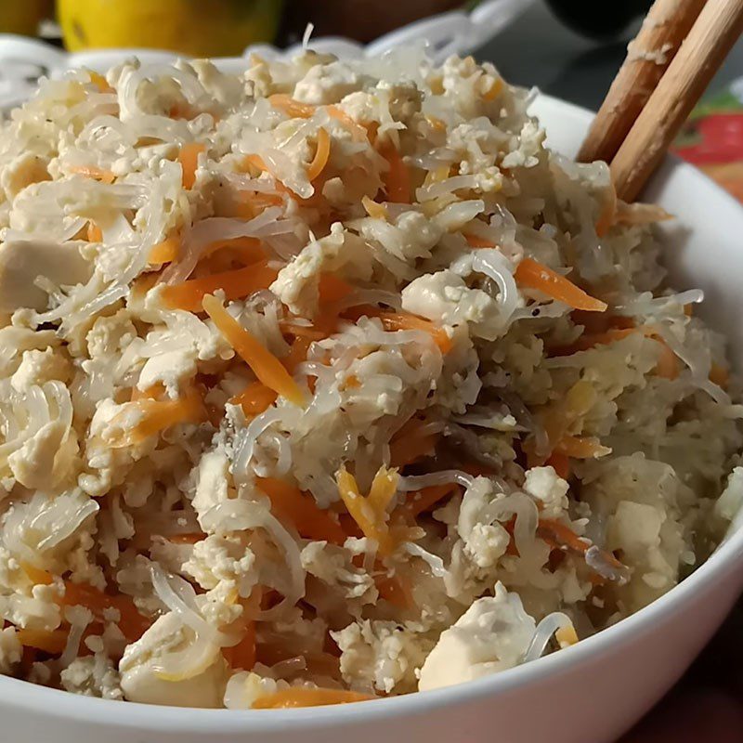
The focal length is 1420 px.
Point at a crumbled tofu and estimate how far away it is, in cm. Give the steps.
Location: (480, 642)
Edges: (418, 687), (523, 609)
Span in the image = √((523 − 418)² + (687 − 609)²) = 131 px
Physical span ≈ 2.6 cm
Depth = focal length × physical span / span in the image = 1420 × 2.6 / 131 = 28.2 cm
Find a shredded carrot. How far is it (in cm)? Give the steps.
Location: (221, 281)
Edges: (162, 300), (278, 272)
Span in the image = √((278 − 162)² + (300 − 272)²) = 119 px
Physical span ≈ 2.6 cm
Depth = focal length × physical span / span in the image = 1420 × 2.6 / 119 = 31.0 cm
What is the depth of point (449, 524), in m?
0.305
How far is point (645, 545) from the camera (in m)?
0.306
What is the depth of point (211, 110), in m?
0.361
